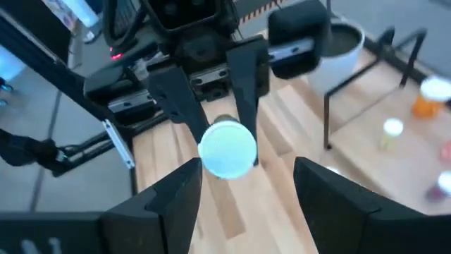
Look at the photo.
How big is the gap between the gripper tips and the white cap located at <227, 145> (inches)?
0.6 inches
